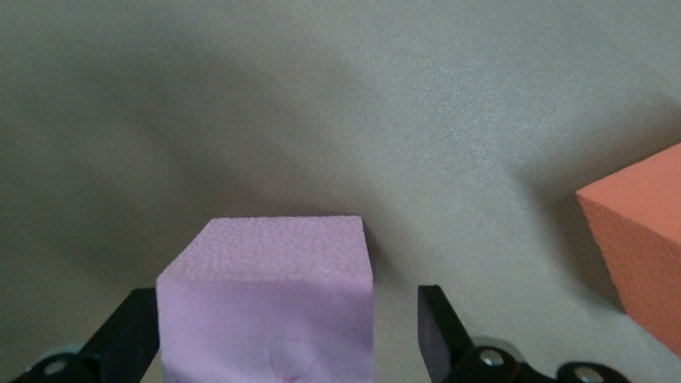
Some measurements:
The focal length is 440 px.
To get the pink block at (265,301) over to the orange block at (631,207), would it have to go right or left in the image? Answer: right
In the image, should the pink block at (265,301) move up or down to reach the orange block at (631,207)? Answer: up
